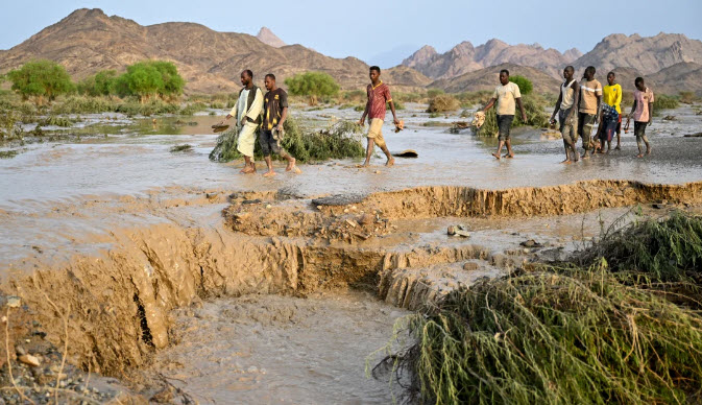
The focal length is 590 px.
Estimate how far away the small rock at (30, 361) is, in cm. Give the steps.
Edges: (18, 356), (40, 363)
Real span ≈ 14.5 cm
Span in the image = √((40 − 18)² + (363 − 356)²) = 23 px
Distance = focal length × real span / span in the image = 590 × 14.5 / 23 = 372.0 cm
